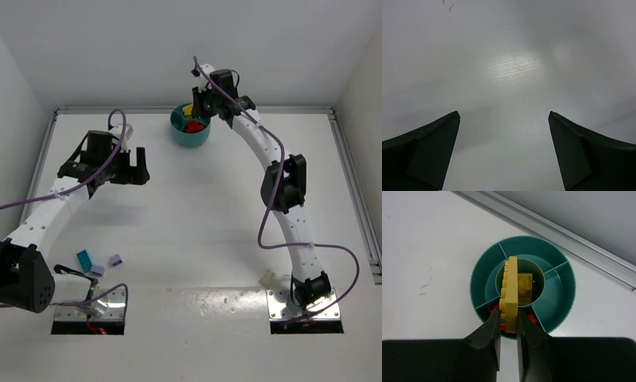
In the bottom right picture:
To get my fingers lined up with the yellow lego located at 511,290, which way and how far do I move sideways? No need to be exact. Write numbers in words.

two millimetres right

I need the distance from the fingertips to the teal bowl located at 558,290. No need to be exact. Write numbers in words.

one hundred fifty-five millimetres

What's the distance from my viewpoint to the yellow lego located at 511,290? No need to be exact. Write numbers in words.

one hundred thirty-one millimetres

